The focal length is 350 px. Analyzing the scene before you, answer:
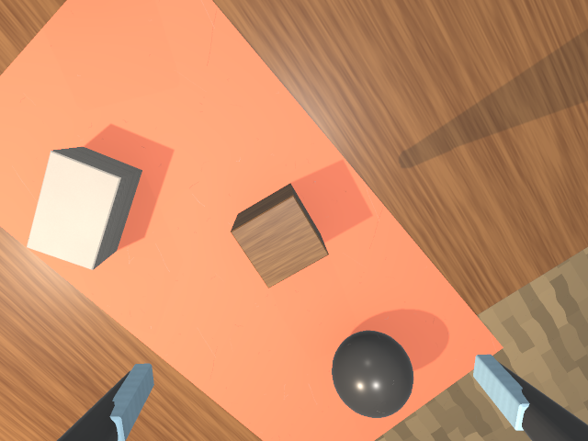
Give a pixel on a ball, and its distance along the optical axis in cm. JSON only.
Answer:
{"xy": [372, 374], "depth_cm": 23.2}

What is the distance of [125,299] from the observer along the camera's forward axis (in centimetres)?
26.6

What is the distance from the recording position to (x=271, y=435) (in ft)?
1.012

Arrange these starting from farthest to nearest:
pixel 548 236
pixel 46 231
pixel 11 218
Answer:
1. pixel 548 236
2. pixel 11 218
3. pixel 46 231

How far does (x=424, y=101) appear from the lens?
0.782 ft

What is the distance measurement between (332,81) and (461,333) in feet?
0.746

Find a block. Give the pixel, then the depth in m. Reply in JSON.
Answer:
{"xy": [278, 236], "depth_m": 0.212}

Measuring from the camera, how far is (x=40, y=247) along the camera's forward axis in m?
0.214

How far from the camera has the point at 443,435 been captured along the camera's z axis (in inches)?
43.65

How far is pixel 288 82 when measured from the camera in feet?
0.756

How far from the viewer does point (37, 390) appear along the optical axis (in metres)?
0.284

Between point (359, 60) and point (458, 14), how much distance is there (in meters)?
0.070

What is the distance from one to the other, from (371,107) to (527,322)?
41.90 inches

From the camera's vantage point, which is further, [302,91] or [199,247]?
[199,247]

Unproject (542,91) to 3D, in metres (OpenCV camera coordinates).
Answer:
(0.173, -0.090, 0.241)

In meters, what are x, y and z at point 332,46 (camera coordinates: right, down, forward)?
(0.025, -0.114, 0.226)

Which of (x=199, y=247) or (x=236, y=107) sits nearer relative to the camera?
(x=236, y=107)

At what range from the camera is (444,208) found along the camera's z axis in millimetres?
260

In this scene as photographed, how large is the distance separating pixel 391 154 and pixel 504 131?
0.082 m
